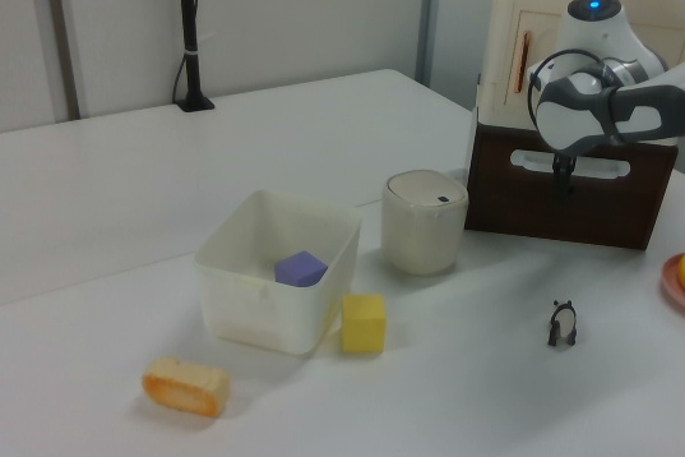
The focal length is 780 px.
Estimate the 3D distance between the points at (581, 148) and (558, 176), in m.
0.216
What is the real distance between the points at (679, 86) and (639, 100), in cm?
4.9
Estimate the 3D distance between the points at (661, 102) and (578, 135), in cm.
14.3
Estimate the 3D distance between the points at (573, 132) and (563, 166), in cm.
22.5
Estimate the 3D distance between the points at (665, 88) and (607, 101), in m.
0.081
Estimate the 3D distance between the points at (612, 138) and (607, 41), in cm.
15.6
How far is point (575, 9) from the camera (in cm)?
100.8
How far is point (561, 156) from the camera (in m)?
1.196
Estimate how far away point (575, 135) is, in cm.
96.6
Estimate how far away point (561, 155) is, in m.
1.196
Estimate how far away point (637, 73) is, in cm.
98.2
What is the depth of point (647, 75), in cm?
98.4
